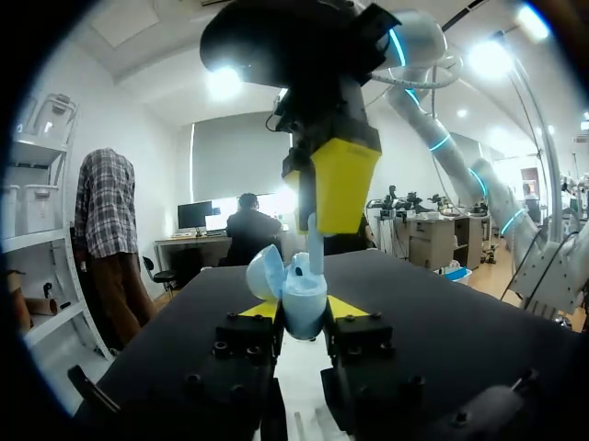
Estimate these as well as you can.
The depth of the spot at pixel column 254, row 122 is 100.0 inches.
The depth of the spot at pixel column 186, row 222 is 89.5 inches.
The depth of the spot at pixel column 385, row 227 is 98.0 inches.
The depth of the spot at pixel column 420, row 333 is 8.2 inches.
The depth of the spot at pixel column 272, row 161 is 103.1 inches.
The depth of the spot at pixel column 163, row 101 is 61.9 inches.
